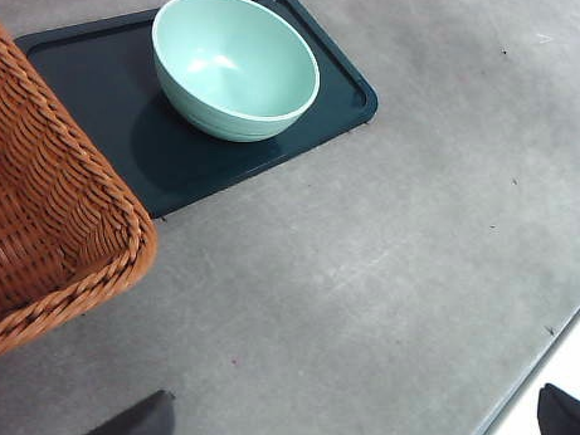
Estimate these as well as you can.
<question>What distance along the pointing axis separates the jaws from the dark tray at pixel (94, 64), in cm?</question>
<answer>Approximately 34.7 centimetres.</answer>
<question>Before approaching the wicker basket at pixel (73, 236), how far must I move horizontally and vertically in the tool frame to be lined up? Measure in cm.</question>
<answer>16.8 centimetres left, 3.1 centimetres down.</answer>
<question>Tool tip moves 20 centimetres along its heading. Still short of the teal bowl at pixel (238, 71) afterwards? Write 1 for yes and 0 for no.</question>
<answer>1</answer>
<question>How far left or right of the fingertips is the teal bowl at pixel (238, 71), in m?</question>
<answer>0.101 metres left.</answer>
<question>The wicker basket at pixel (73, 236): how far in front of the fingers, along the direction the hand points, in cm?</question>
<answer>Approximately 21.7 centimetres.</answer>
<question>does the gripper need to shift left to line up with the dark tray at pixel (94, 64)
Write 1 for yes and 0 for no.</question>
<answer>1</answer>
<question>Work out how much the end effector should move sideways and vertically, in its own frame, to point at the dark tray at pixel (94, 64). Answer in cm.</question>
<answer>19.6 centimetres left, 6.2 centimetres up.</answer>
